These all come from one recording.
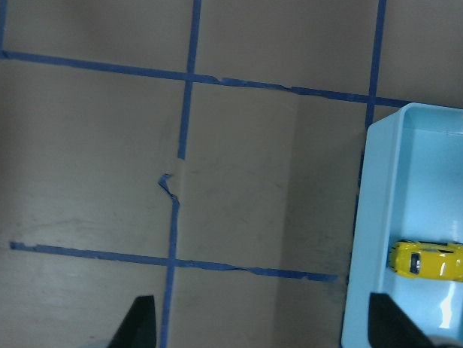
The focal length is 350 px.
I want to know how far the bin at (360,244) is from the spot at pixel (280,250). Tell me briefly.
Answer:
Just about 10.1 centimeters.
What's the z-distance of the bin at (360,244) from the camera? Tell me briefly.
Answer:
Maybe 43.2 centimeters.
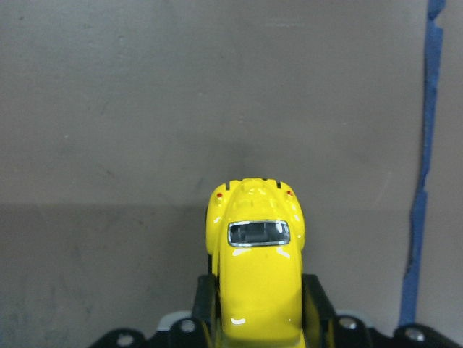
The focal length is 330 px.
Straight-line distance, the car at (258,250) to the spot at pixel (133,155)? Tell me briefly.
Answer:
Just about 8.6 centimeters.
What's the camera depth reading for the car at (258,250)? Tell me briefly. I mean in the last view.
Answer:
14.2 centimeters from the camera.
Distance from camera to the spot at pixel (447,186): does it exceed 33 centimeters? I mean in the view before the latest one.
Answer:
Yes
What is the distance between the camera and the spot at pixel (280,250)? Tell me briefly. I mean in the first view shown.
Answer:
Maybe 45.9 centimeters.
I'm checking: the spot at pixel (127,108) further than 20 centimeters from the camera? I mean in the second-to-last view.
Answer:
Yes
